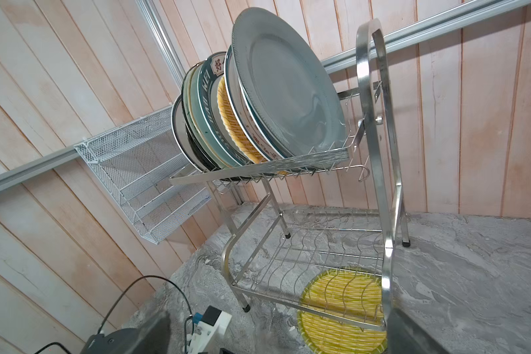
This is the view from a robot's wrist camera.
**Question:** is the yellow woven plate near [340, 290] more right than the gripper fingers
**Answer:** yes

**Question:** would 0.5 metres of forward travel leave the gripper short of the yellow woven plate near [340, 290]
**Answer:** no

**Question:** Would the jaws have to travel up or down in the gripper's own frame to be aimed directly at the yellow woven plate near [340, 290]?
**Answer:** down

